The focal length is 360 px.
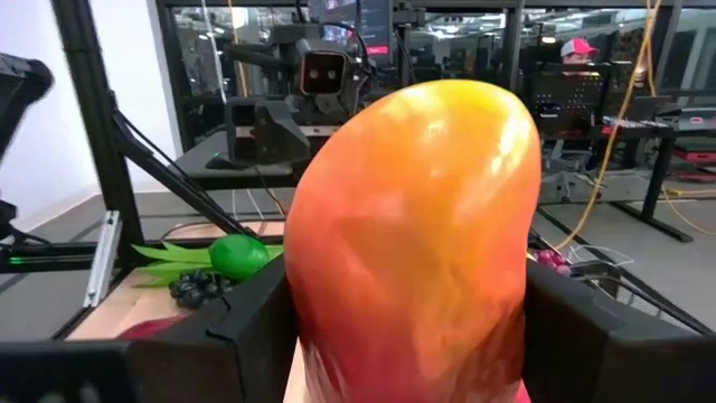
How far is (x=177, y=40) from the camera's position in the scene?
3278mm

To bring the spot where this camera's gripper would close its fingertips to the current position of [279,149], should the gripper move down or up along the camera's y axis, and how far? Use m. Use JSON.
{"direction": "up", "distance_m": 0.066}

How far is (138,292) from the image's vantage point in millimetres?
554

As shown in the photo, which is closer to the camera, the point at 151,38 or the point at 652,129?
the point at 652,129

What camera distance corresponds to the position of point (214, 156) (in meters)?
1.002

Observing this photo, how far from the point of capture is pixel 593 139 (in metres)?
2.185

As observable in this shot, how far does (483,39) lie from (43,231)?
3.915m

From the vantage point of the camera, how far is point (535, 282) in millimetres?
81

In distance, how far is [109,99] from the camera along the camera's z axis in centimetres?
53.6

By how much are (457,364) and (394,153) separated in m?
0.046

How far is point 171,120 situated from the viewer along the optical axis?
10.969 feet

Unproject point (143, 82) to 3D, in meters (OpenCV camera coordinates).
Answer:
(-1.879, -1.012, 3.056)

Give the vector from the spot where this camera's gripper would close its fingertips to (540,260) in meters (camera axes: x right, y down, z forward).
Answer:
(0.262, 0.072, 0.451)

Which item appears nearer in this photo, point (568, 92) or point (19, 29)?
point (568, 92)

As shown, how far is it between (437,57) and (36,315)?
3478 mm

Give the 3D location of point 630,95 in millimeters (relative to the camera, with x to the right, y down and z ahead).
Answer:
(1630, -650, 2209)

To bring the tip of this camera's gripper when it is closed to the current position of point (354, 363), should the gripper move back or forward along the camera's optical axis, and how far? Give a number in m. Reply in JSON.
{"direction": "back", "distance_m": 0.031}

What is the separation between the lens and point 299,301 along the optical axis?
0.085 metres

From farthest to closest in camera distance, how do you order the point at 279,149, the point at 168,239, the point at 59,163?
1. the point at 59,163
2. the point at 168,239
3. the point at 279,149

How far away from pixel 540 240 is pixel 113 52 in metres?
3.353

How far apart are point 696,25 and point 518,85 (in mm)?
1675

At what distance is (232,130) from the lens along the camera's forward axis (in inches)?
12.99

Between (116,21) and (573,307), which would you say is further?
(116,21)

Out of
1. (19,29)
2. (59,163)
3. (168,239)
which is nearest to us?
(168,239)

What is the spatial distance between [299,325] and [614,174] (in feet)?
13.855

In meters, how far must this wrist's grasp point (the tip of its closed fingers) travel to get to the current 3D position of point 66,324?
0.582

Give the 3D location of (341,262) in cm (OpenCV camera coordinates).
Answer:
(-0.5, 1.3, 7.5)
